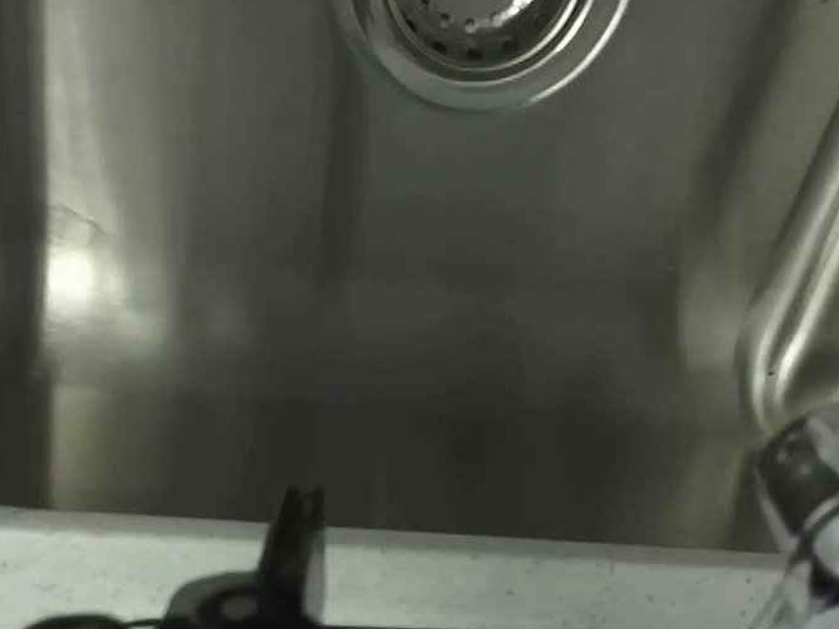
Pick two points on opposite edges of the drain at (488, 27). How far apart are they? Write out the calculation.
Real size ≈ 10.7 cm
Edge pixels: (348, 27), (614, 27)
Size in pixels = 614 − 348 = 266 px
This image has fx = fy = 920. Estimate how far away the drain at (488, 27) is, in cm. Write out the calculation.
Depth = focal length × real size ÷ size in pixels = 920 × 10.7 ÷ 266 = 37.0 cm
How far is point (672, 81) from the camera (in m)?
0.379
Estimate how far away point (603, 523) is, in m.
0.370
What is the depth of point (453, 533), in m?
0.314
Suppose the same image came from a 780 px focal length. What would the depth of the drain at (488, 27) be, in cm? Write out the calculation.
Depth = focal length × real size ÷ size in pixels = 780 × 10.7 ÷ 266 = 31.4 cm
